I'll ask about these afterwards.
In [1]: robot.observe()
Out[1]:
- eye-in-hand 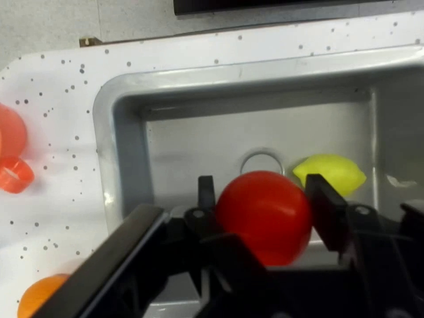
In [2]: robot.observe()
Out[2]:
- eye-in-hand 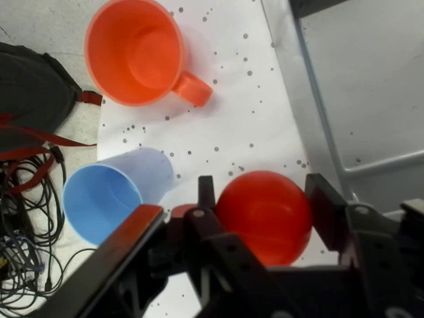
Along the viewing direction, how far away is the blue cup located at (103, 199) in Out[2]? about 19.5cm
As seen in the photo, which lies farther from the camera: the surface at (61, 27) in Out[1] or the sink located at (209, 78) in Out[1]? the surface at (61, 27) in Out[1]
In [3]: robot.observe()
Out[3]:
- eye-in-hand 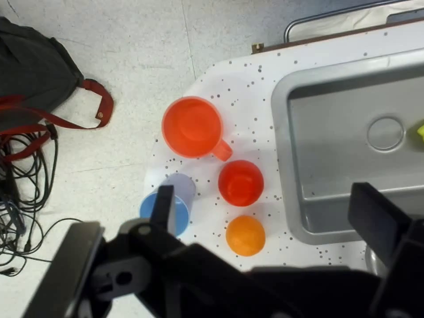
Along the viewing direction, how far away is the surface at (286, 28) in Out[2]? about 19.3cm
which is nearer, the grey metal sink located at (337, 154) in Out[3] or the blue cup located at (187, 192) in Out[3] the blue cup
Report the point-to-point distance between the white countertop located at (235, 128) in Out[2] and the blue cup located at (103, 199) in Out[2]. about 9.5cm
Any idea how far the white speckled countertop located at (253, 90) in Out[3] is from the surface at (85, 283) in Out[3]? about 26.5cm
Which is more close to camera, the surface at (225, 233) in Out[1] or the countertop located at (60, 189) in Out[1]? the surface at (225, 233) in Out[1]
